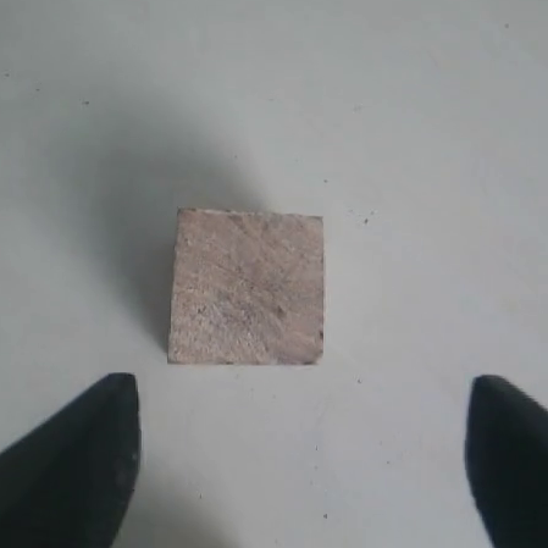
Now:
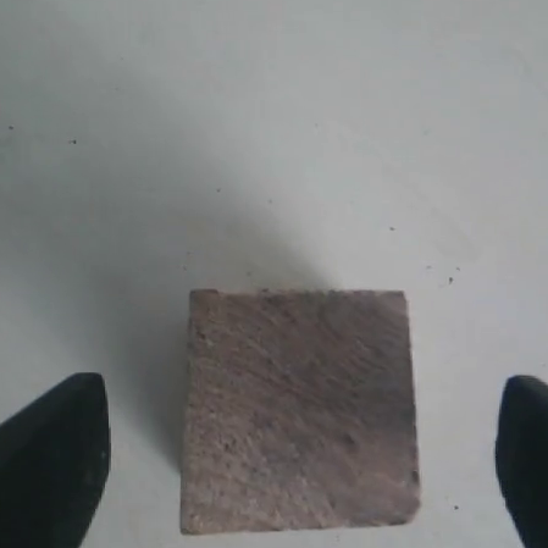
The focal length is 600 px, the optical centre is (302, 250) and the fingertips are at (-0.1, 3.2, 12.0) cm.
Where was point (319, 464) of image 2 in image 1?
[259, 324]
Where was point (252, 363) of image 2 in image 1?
[217, 258]
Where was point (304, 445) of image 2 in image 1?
[250, 312]
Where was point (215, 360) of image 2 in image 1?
[193, 255]
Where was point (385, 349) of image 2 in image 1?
[306, 254]
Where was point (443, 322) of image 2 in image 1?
[359, 250]
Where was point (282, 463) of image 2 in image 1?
[235, 322]
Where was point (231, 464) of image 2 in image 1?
[202, 321]
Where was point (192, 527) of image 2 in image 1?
[175, 359]
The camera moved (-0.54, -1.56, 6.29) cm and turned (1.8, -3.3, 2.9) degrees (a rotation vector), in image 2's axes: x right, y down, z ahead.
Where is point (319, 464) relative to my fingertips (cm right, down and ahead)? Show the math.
Match in image 1: (259, 324)
Lens distortion: small
With the camera's turn undone = (259, 324) rotated by (-1.8, 3.3, -2.9) degrees = (298, 344)
Parallax in y = 344 − 464 = -120 px
Pixels from centre = 344 − 250 = 94 px
Depth = (focal length × move down − pixels from centre × move ahead) ÷ parallax = (600 × (-1.56) − 94 × 6.29) ÷ (-120) = (-936 − 591.26) ÷ (-120) = -1527.26 ÷ (-120) = 12.7 cm
Right of the camera = (x − centre x) × depth ÷ focal length = (319 − 302) × 12.7 ÷ 600 = 0.4 cm
Down from the camera = (y − centre y) × depth ÷ focal length = (464 − 250) × 12.7 ÷ 600 = 4.5 cm
From the fingertips = (right, down, depth) − fingertips = (0.4, 4.5, 12.7) − (-0.1, 3.2, 12.0) = (0.5, 1.3, 0.7) cm
Between the fingers? maybe
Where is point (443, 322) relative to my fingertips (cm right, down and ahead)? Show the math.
Match in image 1: (359, 250)
Lens distortion: small
With the camera's turn undone = (359, 250) rotated by (-1.8, 3.3, -2.9) degrees = (395, 265)
Parallax in y = 265 − 322 = -57 px
Pixels from centre = 265 − 250 = 15 px
Depth = (focal length × move down − pixels from centre × move ahead) ÷ parallax = (600 × (-1.56) − 15 × 6.29) ÷ (-57) = (-936 − 94.35) ÷ (-57) = -1030.35 ÷ (-57) = 18.1 cm
Right of the camera = (x − centre x) × depth ÷ focal length = (443 − 302) × 18.1 ÷ 600 = 4.3 cm
Down from the camera = (y − centre y) × depth ÷ focal length = (322 − 250) × 18.1 ÷ 600 = 2.2 cm
From the fingertips = (right, down, depth) − fingertips = (4.3, 2.2, 18.1) − (-0.1, 3.2, 12.0) = (4.4, -1.0, 6.1) cm
Between the fingers? no
